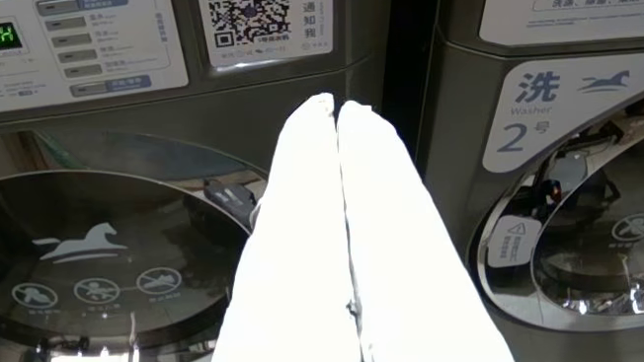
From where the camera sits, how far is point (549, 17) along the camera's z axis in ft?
1.73

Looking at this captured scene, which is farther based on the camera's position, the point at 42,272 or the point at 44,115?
the point at 42,272

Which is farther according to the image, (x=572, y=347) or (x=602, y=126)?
(x=572, y=347)

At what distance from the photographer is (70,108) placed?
0.51 meters

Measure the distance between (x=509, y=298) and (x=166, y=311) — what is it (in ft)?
1.47

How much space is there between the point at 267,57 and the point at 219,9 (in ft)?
0.20

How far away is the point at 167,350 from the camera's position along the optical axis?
2.903ft

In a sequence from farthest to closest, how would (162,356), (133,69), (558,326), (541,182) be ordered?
(558,326)
(162,356)
(541,182)
(133,69)

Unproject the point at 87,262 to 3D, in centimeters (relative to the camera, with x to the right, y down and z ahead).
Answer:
(-26.6, 9.3, 72.2)

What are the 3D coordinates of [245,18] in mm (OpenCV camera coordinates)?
(-58, -124, 487)

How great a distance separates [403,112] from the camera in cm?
69.6

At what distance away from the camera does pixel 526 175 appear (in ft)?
2.25

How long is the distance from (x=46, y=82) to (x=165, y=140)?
0.12m

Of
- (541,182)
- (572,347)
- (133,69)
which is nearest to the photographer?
(133,69)

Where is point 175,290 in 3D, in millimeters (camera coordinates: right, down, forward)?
(-181, 134, 794)

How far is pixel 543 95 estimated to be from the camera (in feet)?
1.96

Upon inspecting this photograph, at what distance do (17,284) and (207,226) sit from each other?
0.24 metres

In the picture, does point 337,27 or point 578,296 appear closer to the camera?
point 337,27

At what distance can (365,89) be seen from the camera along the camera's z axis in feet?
1.92

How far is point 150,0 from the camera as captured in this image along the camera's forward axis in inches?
17.79

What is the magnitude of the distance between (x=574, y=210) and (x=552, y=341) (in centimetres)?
34.4

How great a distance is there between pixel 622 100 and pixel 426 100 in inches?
6.94

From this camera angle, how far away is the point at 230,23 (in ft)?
1.61
